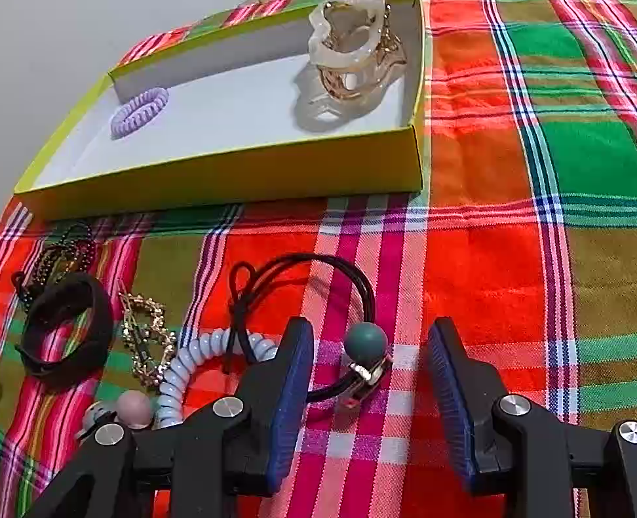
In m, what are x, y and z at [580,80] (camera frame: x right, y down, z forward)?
(0.138, -0.094, 0.166)

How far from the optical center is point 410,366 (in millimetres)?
123

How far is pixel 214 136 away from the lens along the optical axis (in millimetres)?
229

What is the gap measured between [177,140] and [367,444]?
0.211m

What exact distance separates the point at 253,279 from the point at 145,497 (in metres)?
0.100

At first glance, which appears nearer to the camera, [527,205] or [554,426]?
[554,426]

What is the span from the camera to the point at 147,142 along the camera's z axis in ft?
0.840

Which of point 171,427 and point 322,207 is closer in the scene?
point 171,427

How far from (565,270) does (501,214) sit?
33 mm

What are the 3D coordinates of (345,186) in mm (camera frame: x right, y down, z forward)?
(11, -30, 163)

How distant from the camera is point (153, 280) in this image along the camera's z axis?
17.8 centimetres

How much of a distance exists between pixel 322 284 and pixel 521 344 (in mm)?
73

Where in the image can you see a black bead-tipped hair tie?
[351,307]

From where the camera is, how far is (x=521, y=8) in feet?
0.739

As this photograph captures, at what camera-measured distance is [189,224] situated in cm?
19.1

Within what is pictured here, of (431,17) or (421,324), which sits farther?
(431,17)

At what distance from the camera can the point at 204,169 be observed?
0.169 metres

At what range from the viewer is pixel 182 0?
880mm
